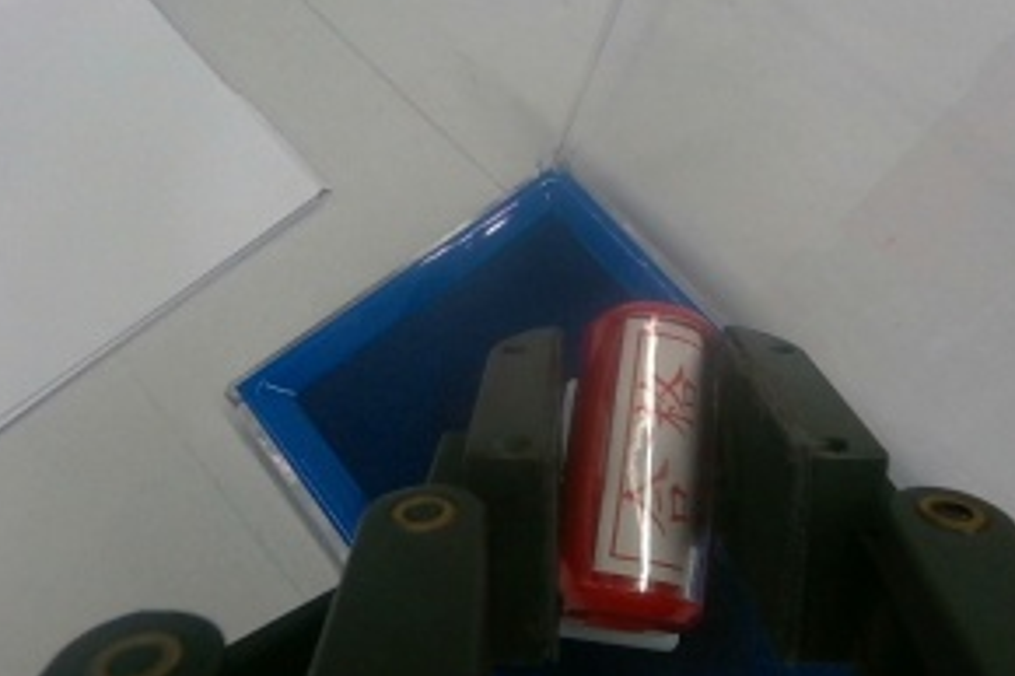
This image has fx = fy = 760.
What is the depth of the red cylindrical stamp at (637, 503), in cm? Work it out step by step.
Physical size ≈ 4.3 cm
Endpoints: (630, 629), (649, 304)
Size in pixels = sqrt((649 - 630)^2 + (629 - 304)^2) = 326 px
Distance = focal length * physical size / size in pixels = 760 * 4.3 / 326 = 10.0 cm
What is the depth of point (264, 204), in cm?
18.1
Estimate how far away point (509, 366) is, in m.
0.10
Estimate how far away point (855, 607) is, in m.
0.08
